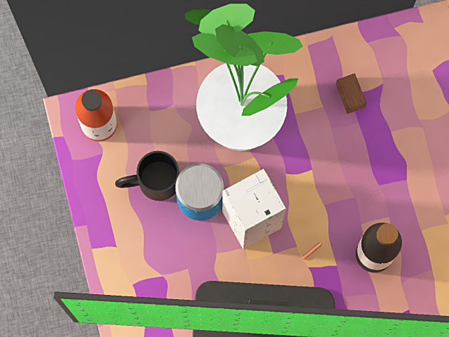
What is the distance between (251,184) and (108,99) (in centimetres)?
27.0

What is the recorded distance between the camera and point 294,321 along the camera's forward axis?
8.310 ft

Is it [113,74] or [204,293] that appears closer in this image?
[204,293]

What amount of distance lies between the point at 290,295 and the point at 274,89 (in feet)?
1.231

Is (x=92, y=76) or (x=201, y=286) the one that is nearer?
(x=201, y=286)

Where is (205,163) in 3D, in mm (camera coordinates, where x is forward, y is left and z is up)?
(2932, 30, 7)

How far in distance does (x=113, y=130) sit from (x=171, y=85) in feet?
0.405

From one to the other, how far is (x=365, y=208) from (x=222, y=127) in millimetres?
280

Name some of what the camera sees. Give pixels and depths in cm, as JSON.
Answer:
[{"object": "mug", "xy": [153, 176], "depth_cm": 292.4}]

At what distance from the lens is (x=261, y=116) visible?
9.244ft

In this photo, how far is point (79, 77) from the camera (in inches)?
132.03

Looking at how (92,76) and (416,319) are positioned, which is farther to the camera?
(92,76)

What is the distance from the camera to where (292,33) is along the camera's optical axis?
343.4 centimetres

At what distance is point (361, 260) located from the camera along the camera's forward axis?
2.850 meters

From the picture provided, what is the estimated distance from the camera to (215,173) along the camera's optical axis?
2817 mm

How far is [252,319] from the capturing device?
2530 millimetres

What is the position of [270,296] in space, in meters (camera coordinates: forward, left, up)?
(2.885, -0.072, -0.201)

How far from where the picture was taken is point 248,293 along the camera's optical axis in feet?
9.469
